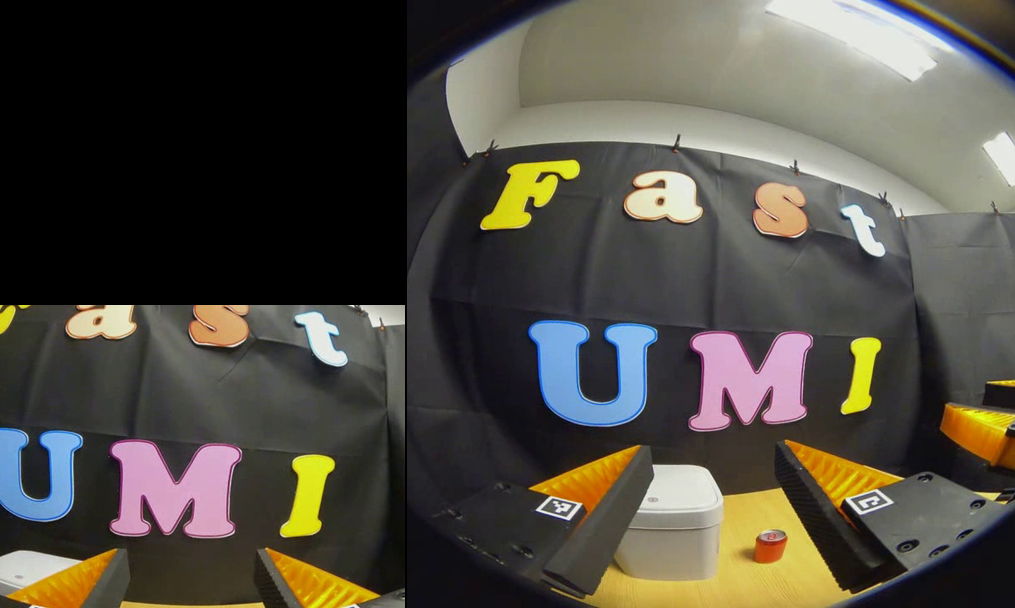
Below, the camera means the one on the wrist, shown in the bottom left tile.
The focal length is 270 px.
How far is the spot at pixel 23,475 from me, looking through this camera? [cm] 68.9 centimetres.
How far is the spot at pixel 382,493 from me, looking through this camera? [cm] 92.8 centimetres.
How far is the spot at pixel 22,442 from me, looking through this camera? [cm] 67.8 centimetres.
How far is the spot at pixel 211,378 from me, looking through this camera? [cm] 83.4 centimetres.
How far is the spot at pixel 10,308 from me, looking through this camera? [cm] 66.0 centimetres.
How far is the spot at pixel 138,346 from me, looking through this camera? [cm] 78.5 centimetres.
